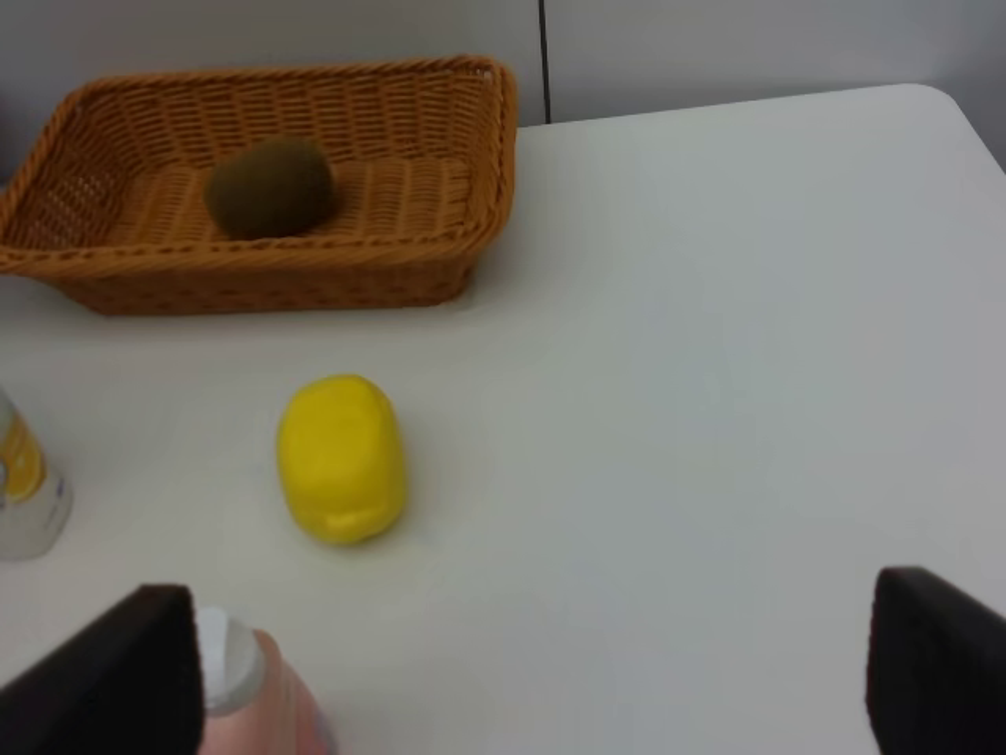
Image-space vertical direction of the bottle at column 263, row 711 relative to the yellow lemon at column 340, row 456: up or down? down
Is the yellow lemon at column 340, row 456 narrow enough to fit in a gripper that opens to 2.2 centimetres? no
Does the yellow lemon at column 340, row 456 have to move left or right to be centred horizontally in the picture? right
